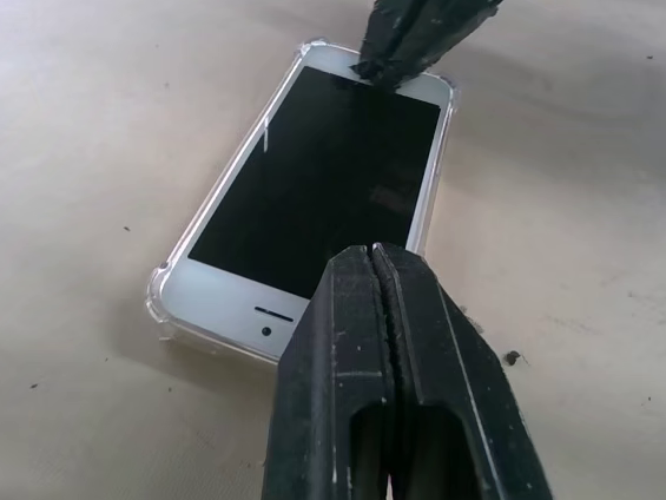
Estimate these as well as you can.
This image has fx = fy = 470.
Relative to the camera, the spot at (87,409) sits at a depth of 0.094 metres.
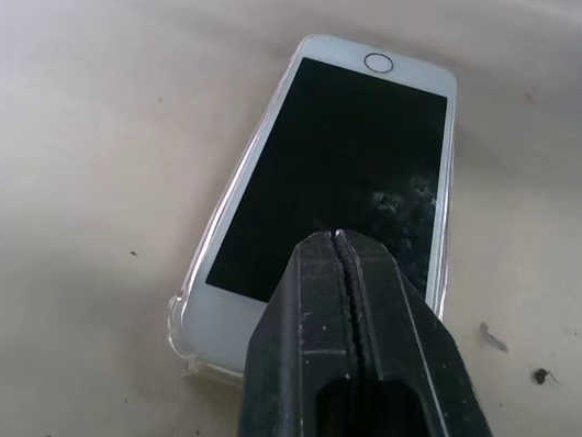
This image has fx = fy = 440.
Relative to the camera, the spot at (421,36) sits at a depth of 0.179 metres.
